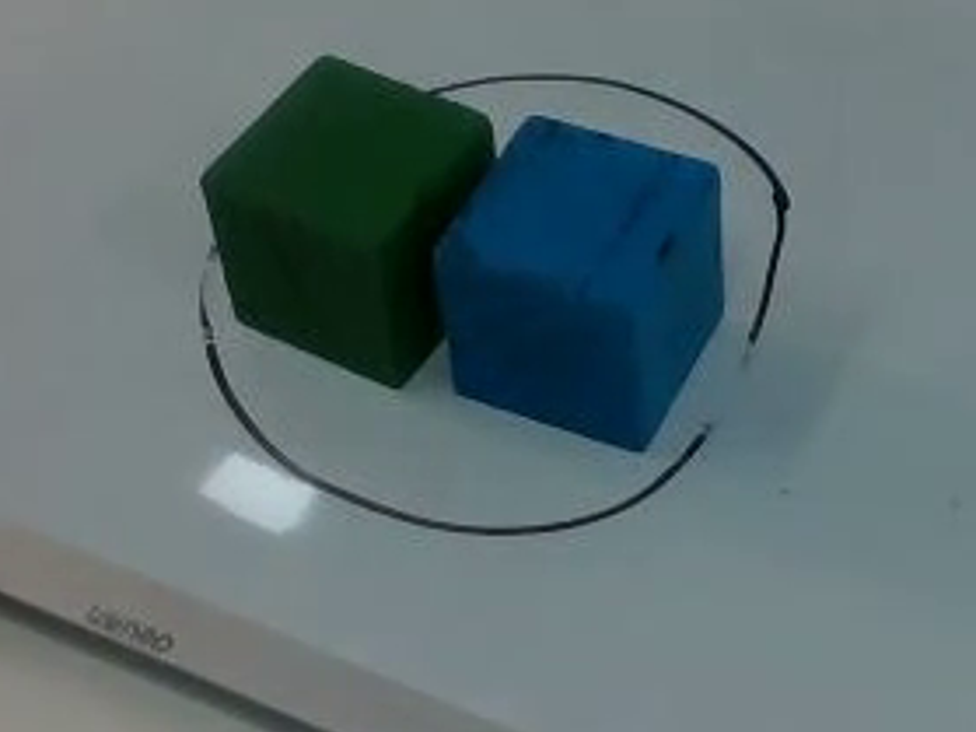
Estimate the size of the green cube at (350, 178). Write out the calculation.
True size ≈ 6.5 cm
Edge pixels: (290, 340), (387, 81)
Size in pixels = √((387 − 290)² + (340 − 81)²) = 277 px
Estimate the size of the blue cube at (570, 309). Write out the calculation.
True size ≈ 6.6 cm
Edge pixels: (534, 418), (626, 143)
Size in pixels = √((626 − 534)² + (418 − 143)²) = 290 px
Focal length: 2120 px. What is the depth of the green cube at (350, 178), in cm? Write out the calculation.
Distance = focal length × true size ÷ size in pixels = 2120 × 6.5 ÷ 277 = 49.7 cm
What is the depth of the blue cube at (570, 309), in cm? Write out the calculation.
Distance = focal length × true size ÷ size in pixels = 2120 × 6.6 ÷ 290 = 48.2 cm
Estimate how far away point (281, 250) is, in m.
0.482
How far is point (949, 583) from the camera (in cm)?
46.7
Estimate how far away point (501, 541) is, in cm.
47.8
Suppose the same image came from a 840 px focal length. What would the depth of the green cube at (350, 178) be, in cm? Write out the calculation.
Distance = focal length × true size ÷ size in pixels = 840 × 6.5 ÷ 277 = 19.7 cm
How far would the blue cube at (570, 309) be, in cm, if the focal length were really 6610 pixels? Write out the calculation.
Distance = focal length × true size ÷ size in pixels = 6610 × 6.6 ÷ 290 = 150.4 cm
